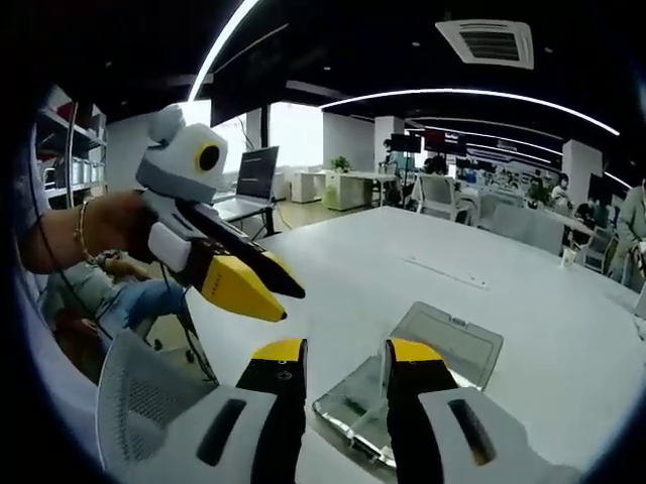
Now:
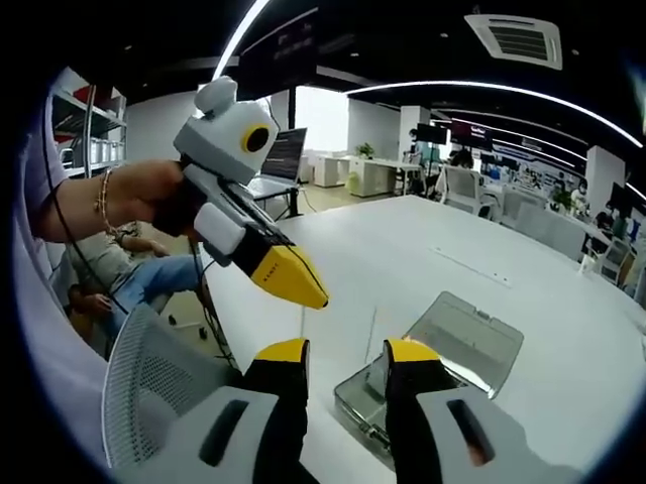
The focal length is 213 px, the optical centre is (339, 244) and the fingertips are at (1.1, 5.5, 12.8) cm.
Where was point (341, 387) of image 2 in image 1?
[321, 401]
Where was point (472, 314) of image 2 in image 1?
[448, 321]
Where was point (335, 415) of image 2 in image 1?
[316, 429]
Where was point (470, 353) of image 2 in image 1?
[449, 358]
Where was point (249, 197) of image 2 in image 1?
[217, 216]
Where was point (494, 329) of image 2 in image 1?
[471, 334]
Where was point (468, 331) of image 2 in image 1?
[445, 337]
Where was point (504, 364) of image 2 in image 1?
[484, 368]
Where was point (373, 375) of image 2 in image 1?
[352, 388]
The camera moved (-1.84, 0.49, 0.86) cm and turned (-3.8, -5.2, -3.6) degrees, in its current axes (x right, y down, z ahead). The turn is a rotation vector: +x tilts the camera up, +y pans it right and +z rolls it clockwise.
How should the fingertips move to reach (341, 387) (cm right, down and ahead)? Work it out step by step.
In image 1: (321, 401)
Lens distortion: too large to triangulate
Estimated depth ≈ 20.0 cm
Right of the camera ≈ 0.2 cm
Down from the camera ≈ 16.1 cm
From the fingertips = (right, down, depth) − fingertips = (0.2, 16.1, 20.0) − (1.1, 5.5, 12.8) = (-0.9, 10.6, 7.2) cm
Between the fingers? no
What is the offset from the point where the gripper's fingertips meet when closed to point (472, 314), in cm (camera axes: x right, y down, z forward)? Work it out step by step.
In image 1: (448, 321)
Lens distortion: too large to triangulate
Estimated depth ≈ 26.9 cm
Right of the camera ≈ 20.5 cm
Down from the camera ≈ 10.7 cm
From the fingertips = (right, down, depth) − fingertips = (20.5, 10.7, 26.9) − (1.1, 5.5, 12.8) = (19.4, 5.2, 14.1) cm
Between the fingers? no
